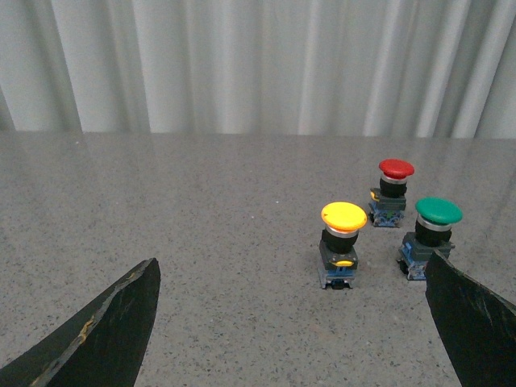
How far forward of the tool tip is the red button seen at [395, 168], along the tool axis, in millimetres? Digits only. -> 246
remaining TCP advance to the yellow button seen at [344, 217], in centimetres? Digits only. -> 15.1
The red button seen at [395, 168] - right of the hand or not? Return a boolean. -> true
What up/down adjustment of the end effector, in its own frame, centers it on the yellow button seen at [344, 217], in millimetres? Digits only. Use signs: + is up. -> -81
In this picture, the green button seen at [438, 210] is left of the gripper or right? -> right
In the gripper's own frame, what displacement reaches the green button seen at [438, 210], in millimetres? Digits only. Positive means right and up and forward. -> [153, -83, 165]
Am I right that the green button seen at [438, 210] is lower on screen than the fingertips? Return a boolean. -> false
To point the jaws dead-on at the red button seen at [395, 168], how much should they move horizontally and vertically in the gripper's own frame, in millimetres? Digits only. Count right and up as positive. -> [144, -80]
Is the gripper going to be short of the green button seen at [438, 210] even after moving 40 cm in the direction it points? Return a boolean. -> false
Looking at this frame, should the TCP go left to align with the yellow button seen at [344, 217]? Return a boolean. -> false
